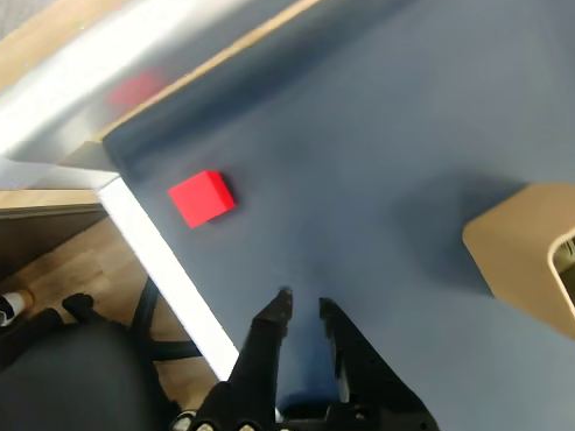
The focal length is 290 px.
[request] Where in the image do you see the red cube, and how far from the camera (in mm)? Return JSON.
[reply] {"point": [201, 198], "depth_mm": 195}
